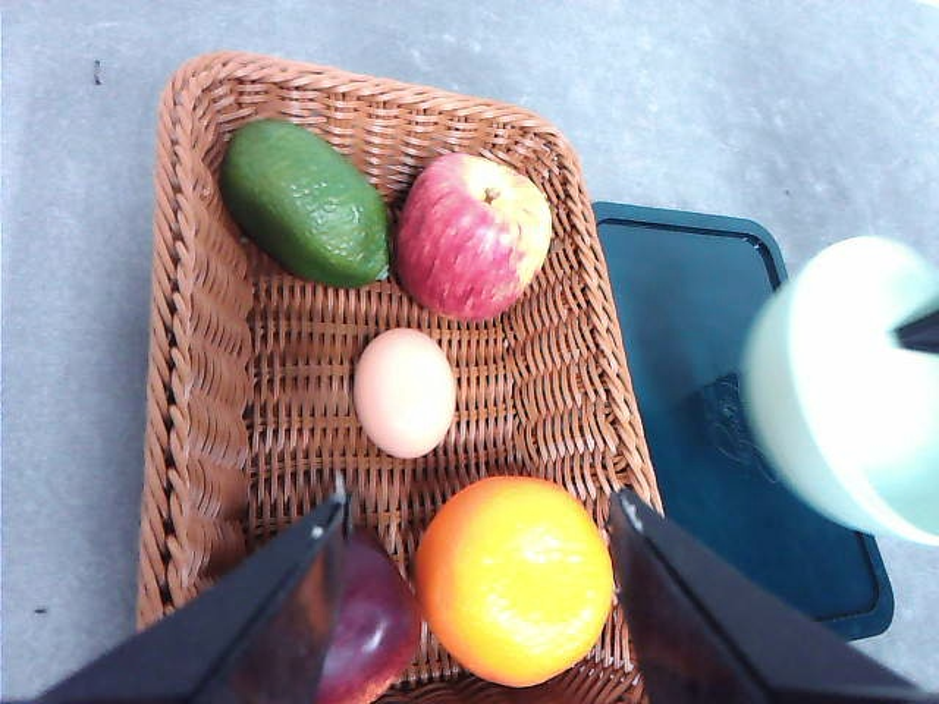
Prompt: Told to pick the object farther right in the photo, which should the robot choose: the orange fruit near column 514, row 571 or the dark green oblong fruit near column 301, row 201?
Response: the orange fruit

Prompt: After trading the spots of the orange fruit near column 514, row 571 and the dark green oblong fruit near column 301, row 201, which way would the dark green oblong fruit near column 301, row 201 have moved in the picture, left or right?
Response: right

